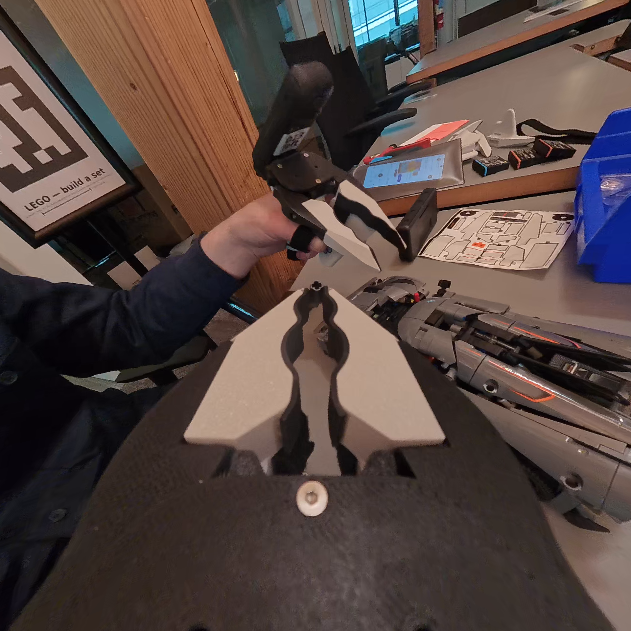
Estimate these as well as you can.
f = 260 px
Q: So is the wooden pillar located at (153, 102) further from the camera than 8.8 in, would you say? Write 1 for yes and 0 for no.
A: 1
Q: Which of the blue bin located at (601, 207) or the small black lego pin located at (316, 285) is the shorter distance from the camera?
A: The small black lego pin.
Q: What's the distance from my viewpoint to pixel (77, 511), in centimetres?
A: ~25.9 cm.
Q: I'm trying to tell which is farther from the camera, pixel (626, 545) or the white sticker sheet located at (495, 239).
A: The white sticker sheet located at (495, 239).
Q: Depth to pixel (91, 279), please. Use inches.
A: ~86.1 in.
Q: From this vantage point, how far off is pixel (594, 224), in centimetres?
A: ~27.0 cm.
